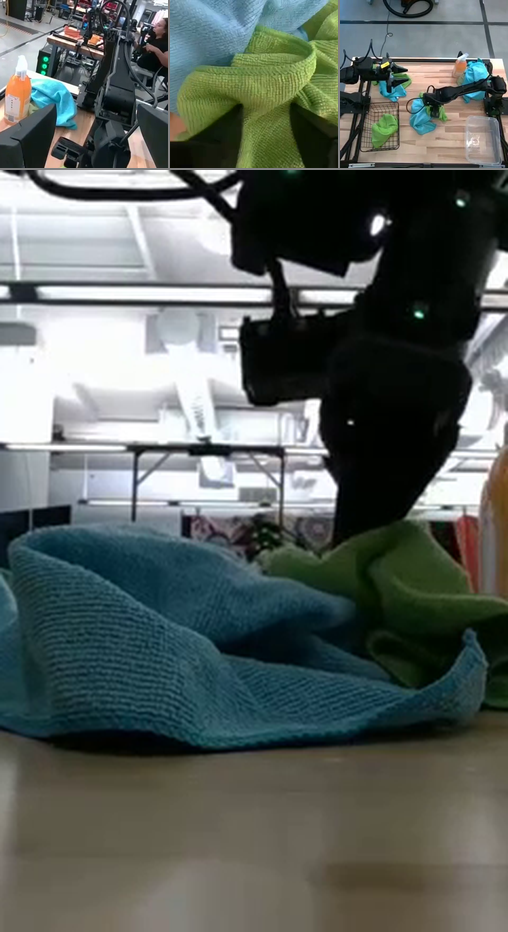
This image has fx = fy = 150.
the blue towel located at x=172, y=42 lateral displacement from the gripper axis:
left by 6.3 centimetres
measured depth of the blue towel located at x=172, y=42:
9.6 centimetres
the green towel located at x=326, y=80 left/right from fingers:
right by 4.2 centimetres
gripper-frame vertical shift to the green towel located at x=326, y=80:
up by 2.0 centimetres
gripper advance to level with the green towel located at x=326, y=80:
0.9 centimetres
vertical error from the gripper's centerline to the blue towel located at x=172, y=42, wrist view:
up by 4.7 centimetres
